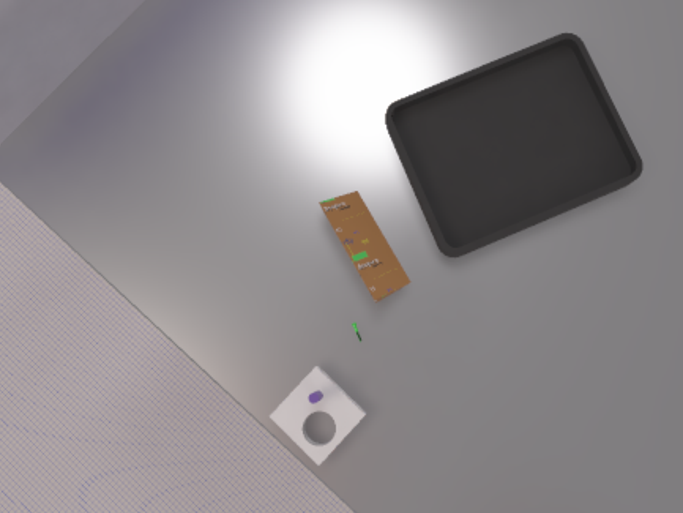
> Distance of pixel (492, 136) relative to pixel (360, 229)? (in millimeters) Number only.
166
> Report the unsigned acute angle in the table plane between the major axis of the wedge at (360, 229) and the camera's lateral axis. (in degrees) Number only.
60
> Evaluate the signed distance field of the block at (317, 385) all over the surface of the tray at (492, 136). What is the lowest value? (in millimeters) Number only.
163
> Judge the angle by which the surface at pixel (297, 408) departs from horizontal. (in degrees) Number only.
1
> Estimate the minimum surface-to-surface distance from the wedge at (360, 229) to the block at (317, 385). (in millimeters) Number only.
82
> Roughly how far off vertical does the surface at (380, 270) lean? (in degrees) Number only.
44
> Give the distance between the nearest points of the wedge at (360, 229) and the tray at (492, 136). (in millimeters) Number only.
41
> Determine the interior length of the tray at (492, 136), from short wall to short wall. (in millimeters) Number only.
204
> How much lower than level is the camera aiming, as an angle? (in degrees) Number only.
82
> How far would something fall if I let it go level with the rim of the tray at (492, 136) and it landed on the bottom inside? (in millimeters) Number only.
19
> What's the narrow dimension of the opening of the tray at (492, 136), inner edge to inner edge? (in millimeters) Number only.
154
